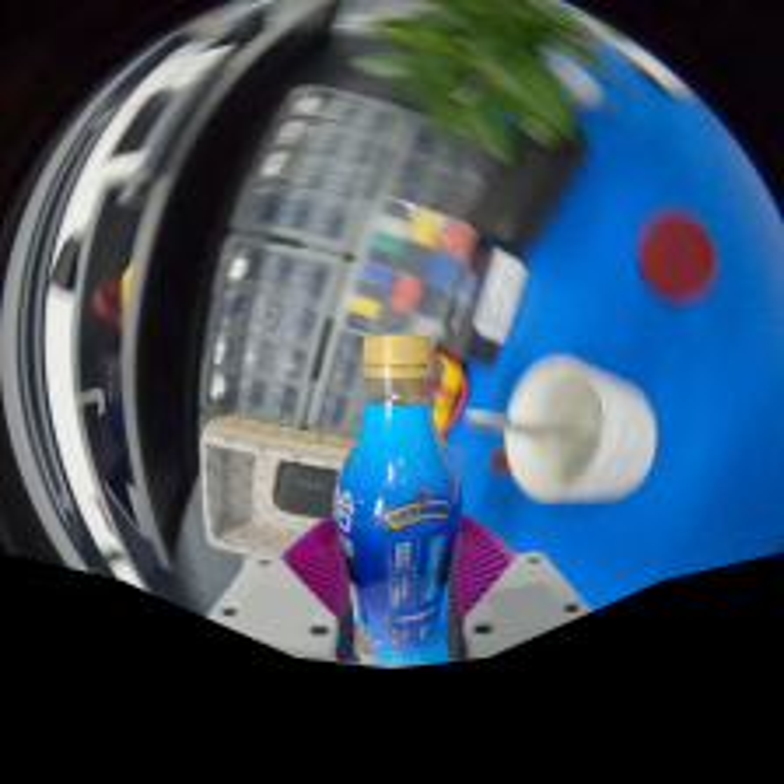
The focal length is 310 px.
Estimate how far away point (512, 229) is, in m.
0.285
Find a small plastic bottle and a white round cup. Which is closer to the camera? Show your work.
Small plastic bottle: pixel (397, 509), depth ≈ 9.7 cm
White round cup: pixel (558, 390), depth ≈ 17.9 cm
Comparison: 9.7 < 17.9
Answer: small plastic bottle
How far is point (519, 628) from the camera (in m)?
0.055
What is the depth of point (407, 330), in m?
0.406
